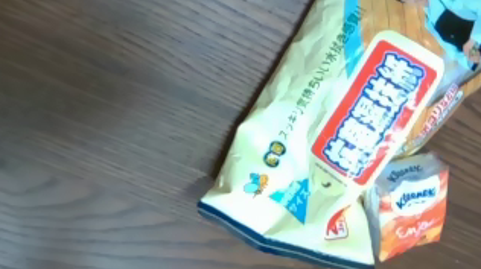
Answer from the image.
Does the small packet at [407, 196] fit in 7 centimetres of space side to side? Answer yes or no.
Yes
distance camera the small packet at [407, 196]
34.4 centimetres
